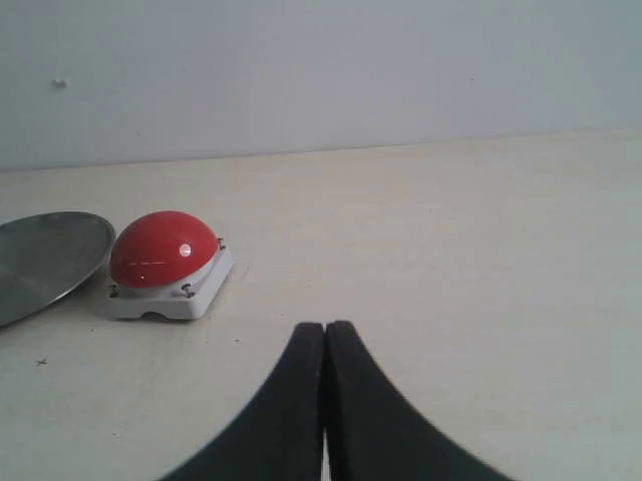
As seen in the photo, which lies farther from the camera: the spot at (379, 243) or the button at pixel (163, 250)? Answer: The spot at (379, 243)
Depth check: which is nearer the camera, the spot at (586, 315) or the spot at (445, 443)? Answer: The spot at (445, 443)
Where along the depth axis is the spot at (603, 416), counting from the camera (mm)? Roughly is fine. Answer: 300 mm
